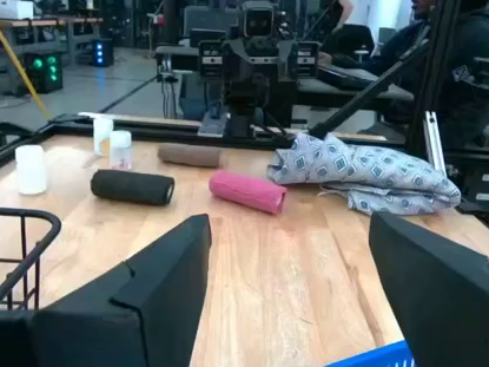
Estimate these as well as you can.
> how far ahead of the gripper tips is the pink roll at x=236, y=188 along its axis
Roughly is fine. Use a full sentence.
Projected onto the approach axis, the distance from the fingertips to the pink roll at x=236, y=188 comes to 0.38 m.
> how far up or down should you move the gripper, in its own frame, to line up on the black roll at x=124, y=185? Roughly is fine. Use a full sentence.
For the arm to point straight at the black roll at x=124, y=185, its up/down shift in the gripper's own frame is 0.15 m down.
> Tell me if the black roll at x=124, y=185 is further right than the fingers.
no
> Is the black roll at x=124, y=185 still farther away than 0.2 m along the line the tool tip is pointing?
yes
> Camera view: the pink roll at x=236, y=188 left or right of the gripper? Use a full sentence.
From the hand's current position, the pink roll at x=236, y=188 is to the left.
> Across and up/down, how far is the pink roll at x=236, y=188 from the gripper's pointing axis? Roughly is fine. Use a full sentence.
The in-plane displacement from the gripper axis to the pink roll at x=236, y=188 amounts to 0.04 m left and 0.16 m down.
